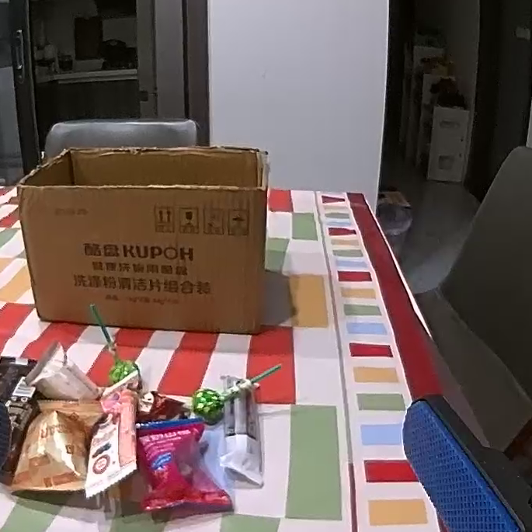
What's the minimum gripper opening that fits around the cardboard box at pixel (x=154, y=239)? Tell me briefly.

Something like 226mm.

